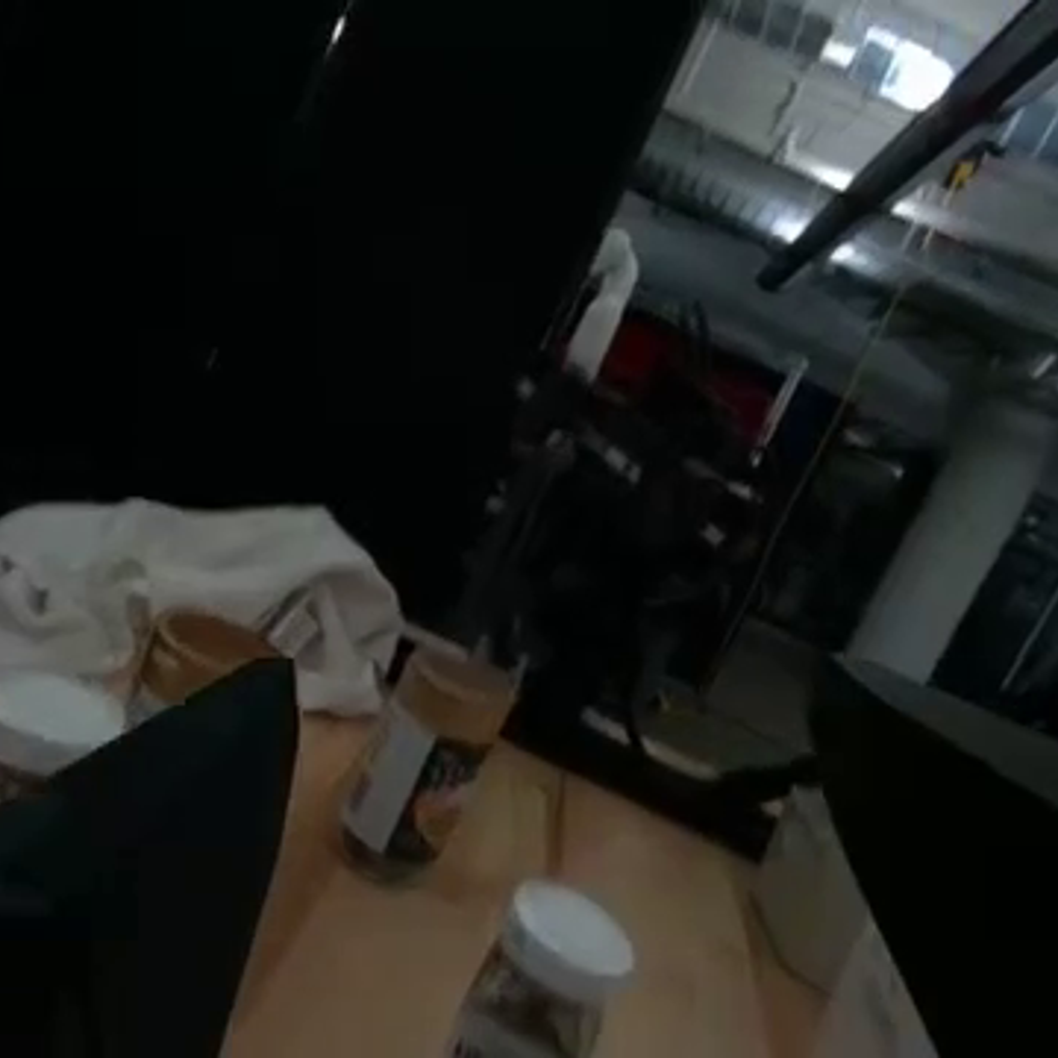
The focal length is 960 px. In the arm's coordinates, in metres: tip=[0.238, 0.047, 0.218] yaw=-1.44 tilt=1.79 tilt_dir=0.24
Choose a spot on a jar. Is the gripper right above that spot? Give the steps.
Jar: at (451, 703)
Going straight down, the gripper lands: below the image
Offset right in the image ≈ 0.019 m
Offset up in the image ≈ 0.359 m
Image right, in the arm's axes = (cos(yaw), sin(yaw)) = (cos(-1.44), sin(-1.44)) = (0.130, -0.991)
Image up, in the arm's axes = (-sin(yaw), cos(yaw)) = (0.991, 0.130)
Move = offset right · image right + offset up · image up = 0.019 · (0.130, -0.991) + 0.359 · (0.991, 0.130) = (0.358, 0.028) m
Target = tip + move = (0.238, 0.047) + (0.358, 0.028) = (0.596, 0.075) m
Length of the move = √(0.358² + 0.028²) = 0.359 m
Lined up (within 0.02 m)? 0.359 ≥ 0.02, so no
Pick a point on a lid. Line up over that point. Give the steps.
Lid: at (562, 938)
Going straight down, the gripper lands: below the image
Offset right in the image ≈ 0.068 m
Offset up in the image ≈ 0.181 m
Image right, in the arm's axes = (cos(yaw), sin(yaw)) = (cos(-1.44), sin(-1.44)) = (0.130, -0.991)
Image up, in the arm's axes = (-sin(yaw), cos(yaw)) = (0.991, 0.130)
Move = offset right · image right + offset up · image up = 0.068 · (0.130, -0.991) + 0.181 · (0.991, 0.130) = (0.188, -0.044) m
Target = tip + move = (0.238, 0.047) + (0.188, -0.044) = (0.426, 0.003) m
Length of the move = √(0.188² + (-0.044)²) = 0.193 m
Lined up already (within 0.02 m)? 0.193 ≥ 0.02, so no
